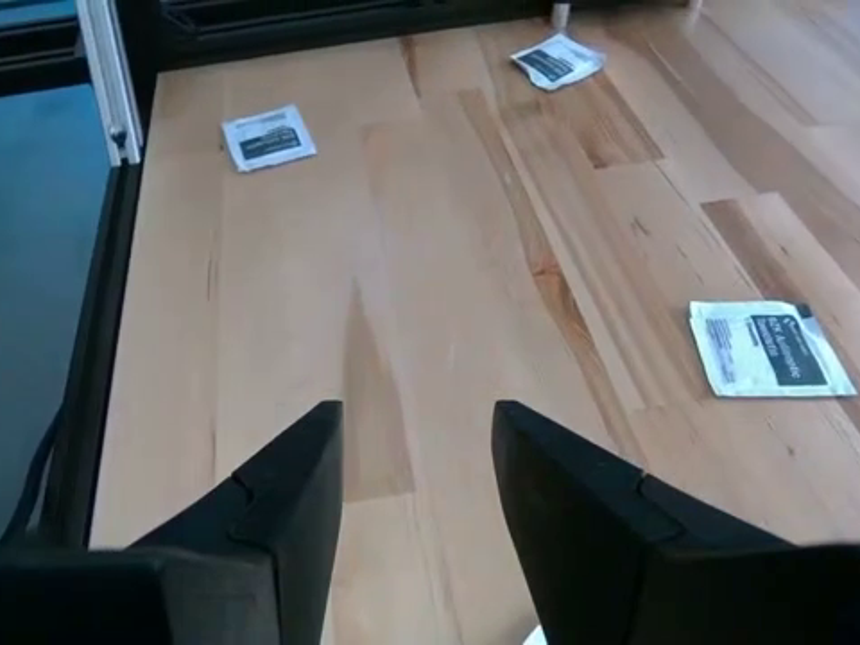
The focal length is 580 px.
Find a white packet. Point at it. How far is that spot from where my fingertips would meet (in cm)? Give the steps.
Where the fingertips would meet: pixel (427, 421), depth: about 10.9 cm
White packet: pixel (767, 355), depth: about 25.4 cm
Ahead = object depth - fingertip depth = 25.4 - 10.9 = 14.5 cm
Right of the fingertips: about 16.5 cm
Down from the fingertips: about -0.4 cm
Distance = sqrt(ahead^2 + right^2 + down^2) = sqrt(14.5^2 + 16.5^2 + (-0.4)^2) = 22.0 cm
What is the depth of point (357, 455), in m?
0.24
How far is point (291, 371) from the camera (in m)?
0.27
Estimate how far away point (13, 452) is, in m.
0.25
